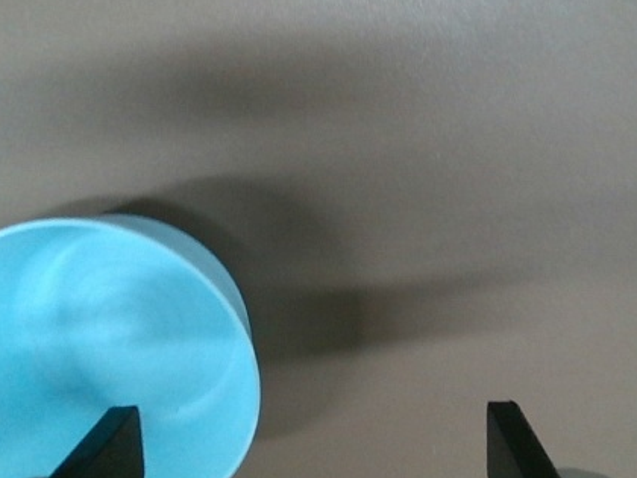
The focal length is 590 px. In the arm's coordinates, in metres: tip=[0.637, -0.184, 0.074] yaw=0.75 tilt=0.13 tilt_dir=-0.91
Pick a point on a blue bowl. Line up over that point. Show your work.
Blue bowl: pixel (62, 320)
Spot straight below the gripper: (328, 294)
Error right in the picture ≈ -0.113 m
Error up in the picture ≈ -0.010 m
Picture right, in the arm's axes = (cos(yaw), sin(yaw)) = (cos(0.75), sin(0.75)) = (0.732, 0.682)
Picture up, in the arm's axes = (-sin(yaw), cos(yaw)) = (-0.682, 0.732)
Move = error right · picture right + error up · picture up = -0.113 · (0.732, 0.682) + (-0.010) · (-0.682, 0.732) = (-0.076, -0.084) m
Target = tip + move = (0.637, -0.184) + (-0.076, -0.084) = (0.561, -0.268) m
Distance to move = √((-0.076)² + (-0.084)²) = 0.113 m
Lined up to begin with (within 0.02 m)? 0.113 ≥ 0.02, so no
